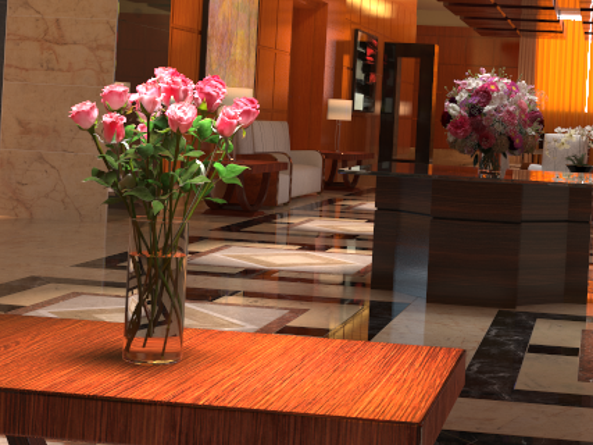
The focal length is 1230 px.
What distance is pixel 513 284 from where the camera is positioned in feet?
22.9

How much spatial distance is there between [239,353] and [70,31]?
8843 mm

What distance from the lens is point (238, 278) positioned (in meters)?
7.84

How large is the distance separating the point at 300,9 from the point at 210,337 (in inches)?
634

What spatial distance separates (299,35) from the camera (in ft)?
61.1

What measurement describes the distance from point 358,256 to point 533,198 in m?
2.42

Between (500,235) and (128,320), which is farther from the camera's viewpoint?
(500,235)

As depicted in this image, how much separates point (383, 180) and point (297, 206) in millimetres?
6535

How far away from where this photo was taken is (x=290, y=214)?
42.2 ft

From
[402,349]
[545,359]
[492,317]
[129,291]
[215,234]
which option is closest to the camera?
[129,291]

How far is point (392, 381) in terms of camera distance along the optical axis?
8.04ft

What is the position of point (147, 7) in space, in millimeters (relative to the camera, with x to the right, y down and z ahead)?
(-1391, -2016, 11643)

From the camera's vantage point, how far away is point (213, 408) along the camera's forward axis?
221cm

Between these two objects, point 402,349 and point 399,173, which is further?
point 399,173

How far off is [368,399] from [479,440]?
1936 mm

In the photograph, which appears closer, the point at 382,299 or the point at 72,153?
the point at 382,299

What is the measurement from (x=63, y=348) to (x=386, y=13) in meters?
22.1

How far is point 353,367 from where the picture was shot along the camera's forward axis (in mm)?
2572

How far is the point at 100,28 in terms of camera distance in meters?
11.0

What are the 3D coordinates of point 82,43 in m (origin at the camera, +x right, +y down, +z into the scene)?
(-1.88, -1.59, 11.07)

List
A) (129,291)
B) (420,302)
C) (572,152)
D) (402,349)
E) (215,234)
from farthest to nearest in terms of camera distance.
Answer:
(572,152)
(215,234)
(420,302)
(402,349)
(129,291)

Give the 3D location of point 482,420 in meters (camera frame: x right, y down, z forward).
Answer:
(0.66, 0.70, 4.39)

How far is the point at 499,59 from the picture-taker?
1341 inches
